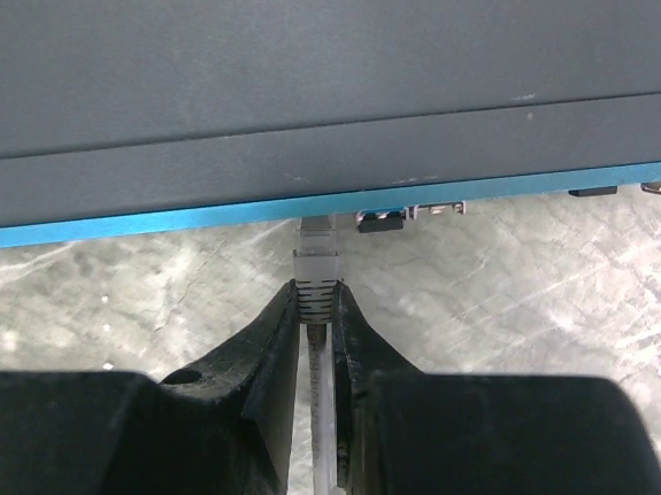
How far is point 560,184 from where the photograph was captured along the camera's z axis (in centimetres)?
10.6

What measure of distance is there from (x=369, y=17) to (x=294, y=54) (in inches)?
0.69

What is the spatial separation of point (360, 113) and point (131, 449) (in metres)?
0.081

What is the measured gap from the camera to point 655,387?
17.5cm

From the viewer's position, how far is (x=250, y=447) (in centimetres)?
6.7

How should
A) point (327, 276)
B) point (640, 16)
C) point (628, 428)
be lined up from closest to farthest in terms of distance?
point (628, 428) → point (640, 16) → point (327, 276)

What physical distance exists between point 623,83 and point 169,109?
0.332 ft

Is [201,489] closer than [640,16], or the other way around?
[201,489]

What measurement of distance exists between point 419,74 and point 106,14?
0.066 meters

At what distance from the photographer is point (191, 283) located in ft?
0.508

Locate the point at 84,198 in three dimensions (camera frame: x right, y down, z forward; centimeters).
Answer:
(-5.6, -1.1, 10.3)

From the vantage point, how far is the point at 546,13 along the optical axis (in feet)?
0.309

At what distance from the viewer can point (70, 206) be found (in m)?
0.103

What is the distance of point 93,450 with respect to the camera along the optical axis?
0.104 feet

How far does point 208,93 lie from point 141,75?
0.014m

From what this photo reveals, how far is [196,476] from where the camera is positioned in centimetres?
5.3

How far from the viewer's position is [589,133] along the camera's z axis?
10.3 cm

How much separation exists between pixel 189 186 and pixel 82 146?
0.025 metres

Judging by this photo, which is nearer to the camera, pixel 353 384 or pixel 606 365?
pixel 353 384

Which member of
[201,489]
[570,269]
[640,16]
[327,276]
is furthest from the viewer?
[570,269]

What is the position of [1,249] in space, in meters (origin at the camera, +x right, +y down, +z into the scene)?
(-0.109, 0.001, 0.149)

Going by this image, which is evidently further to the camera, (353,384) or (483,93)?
(483,93)

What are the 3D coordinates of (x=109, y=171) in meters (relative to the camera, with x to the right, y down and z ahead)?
(-0.050, -0.017, 0.101)
